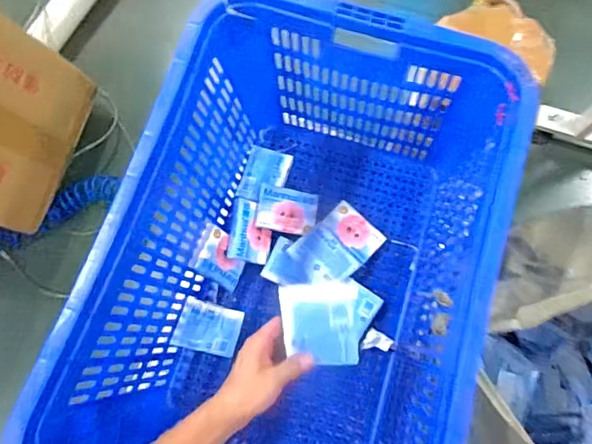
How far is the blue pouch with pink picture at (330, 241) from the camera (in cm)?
89.0
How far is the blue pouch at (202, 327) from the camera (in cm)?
84.9
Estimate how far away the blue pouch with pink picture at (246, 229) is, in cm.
88.6
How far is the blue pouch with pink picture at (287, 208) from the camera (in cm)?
90.1
